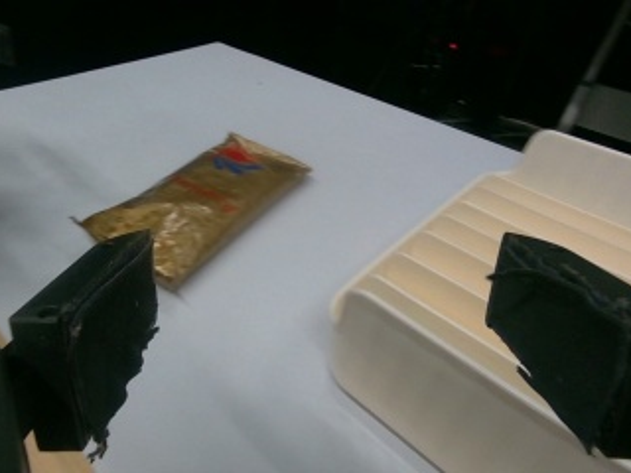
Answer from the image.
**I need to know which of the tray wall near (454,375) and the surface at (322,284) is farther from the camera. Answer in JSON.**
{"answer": "surface at (322,284)"}

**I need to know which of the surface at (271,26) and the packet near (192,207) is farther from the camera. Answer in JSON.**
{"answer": "surface at (271,26)"}

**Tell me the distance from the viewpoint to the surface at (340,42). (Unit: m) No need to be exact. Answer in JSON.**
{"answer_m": 1.56}

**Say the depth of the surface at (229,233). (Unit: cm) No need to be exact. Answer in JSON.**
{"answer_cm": 32}

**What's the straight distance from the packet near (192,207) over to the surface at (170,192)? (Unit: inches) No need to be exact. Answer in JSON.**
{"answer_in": 1}

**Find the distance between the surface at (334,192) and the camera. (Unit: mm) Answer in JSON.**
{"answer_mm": 399}

